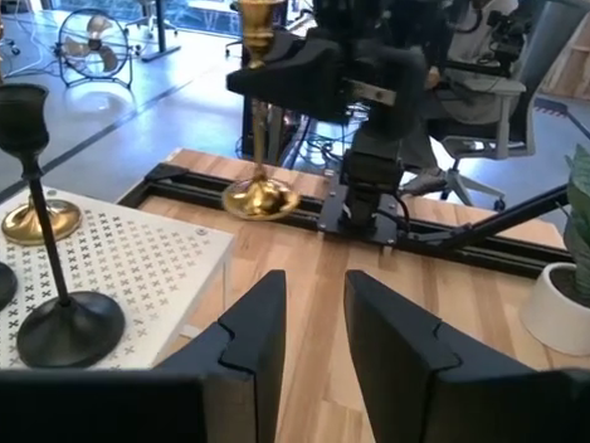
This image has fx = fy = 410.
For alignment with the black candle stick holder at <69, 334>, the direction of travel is left.
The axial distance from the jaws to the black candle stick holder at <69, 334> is 13.0 cm.
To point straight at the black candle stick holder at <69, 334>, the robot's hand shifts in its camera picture down.
